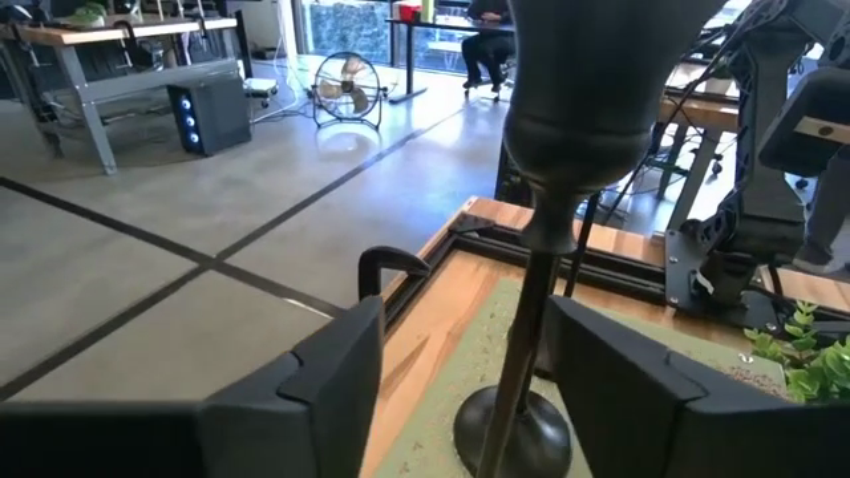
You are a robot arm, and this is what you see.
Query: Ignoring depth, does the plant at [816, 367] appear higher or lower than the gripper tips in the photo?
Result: lower
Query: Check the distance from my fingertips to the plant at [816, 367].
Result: 342 millimeters
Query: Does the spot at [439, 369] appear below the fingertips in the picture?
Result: yes
